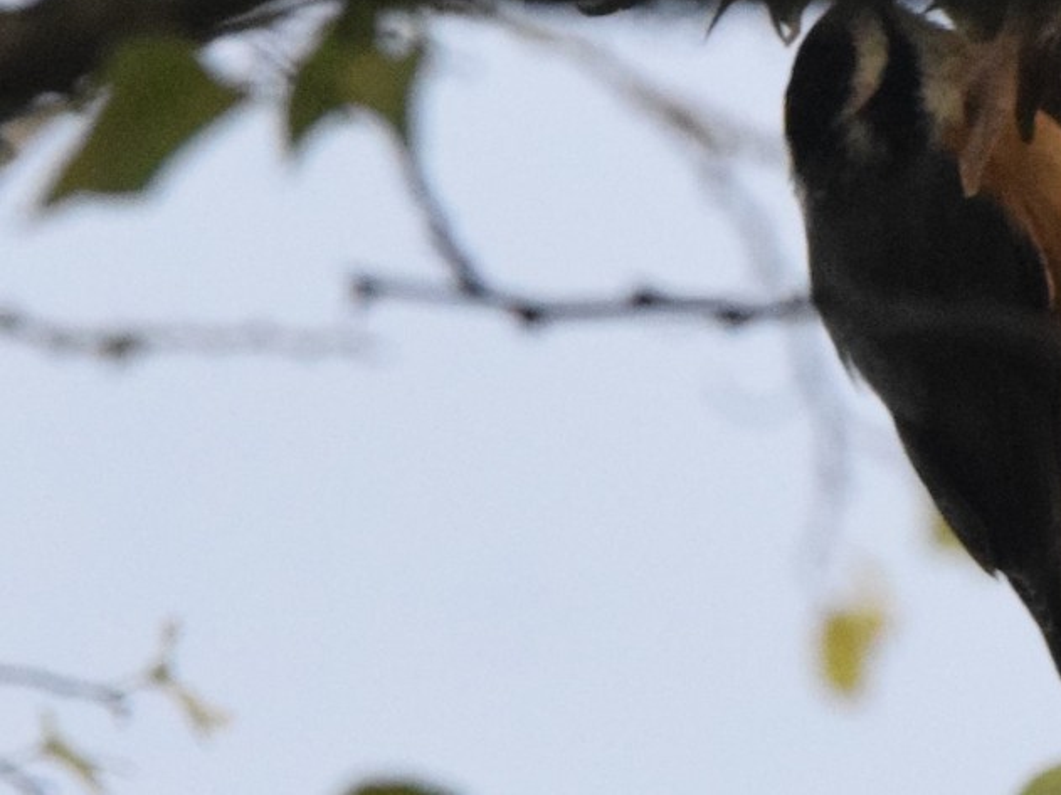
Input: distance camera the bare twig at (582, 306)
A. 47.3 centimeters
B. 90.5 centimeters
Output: A
